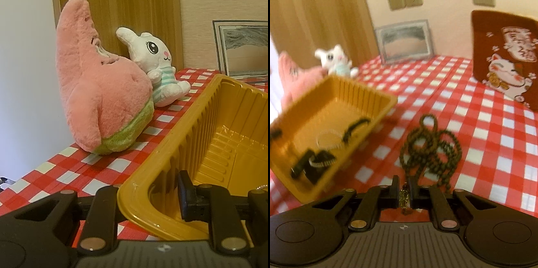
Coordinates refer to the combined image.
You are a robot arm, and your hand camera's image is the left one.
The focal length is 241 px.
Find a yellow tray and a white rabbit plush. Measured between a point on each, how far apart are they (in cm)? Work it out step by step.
Yellow tray: at (263, 122), depth ≈ 31.2 cm
White rabbit plush: at (157, 64), depth ≈ 48.5 cm
Gap in the image plane ≈ 19.0 cm
Depth gap = 48.5 - 31.2 = 17.3 cm
Total distance = √(gap in the image plane² + depth gap²) = √(19.0² + 17.3²) = 25.7 cm
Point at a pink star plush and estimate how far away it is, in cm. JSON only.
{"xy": [102, 86], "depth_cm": 31.3}
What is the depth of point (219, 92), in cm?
29.8
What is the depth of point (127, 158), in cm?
35.4
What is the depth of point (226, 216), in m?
0.07
